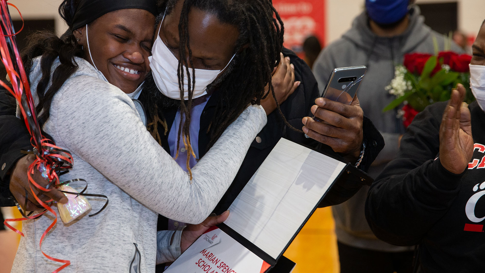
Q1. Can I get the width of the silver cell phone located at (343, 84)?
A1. About 6.4 centimetres.

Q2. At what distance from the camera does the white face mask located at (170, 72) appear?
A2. About 128.1 centimetres.

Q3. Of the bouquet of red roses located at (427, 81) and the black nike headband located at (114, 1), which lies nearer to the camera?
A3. The black nike headband.

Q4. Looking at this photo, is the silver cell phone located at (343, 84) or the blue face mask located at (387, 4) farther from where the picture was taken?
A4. The blue face mask.

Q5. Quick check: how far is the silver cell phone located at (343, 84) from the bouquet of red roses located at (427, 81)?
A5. About 60.6 centimetres.

